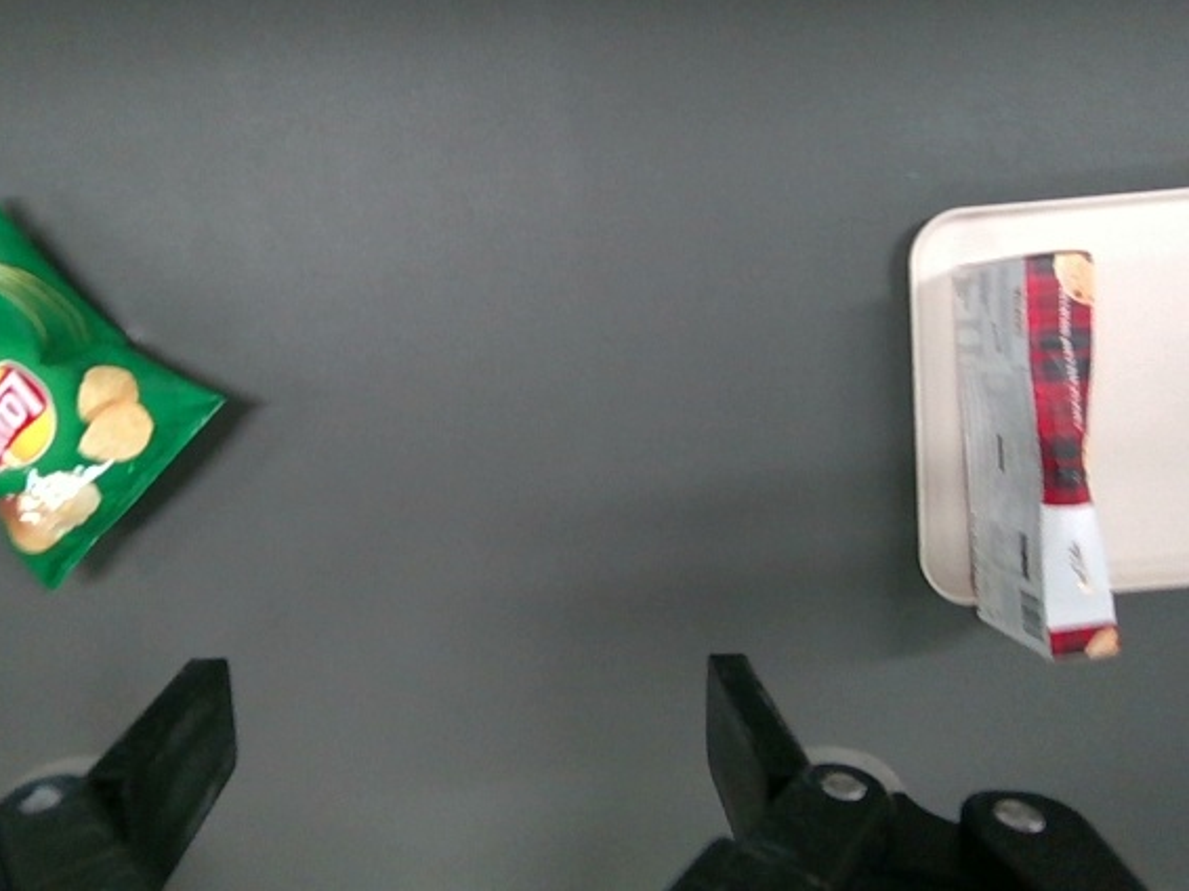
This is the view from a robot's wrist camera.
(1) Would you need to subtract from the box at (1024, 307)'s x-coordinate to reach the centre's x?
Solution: Yes.
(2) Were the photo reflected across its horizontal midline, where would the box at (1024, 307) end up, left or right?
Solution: Right.
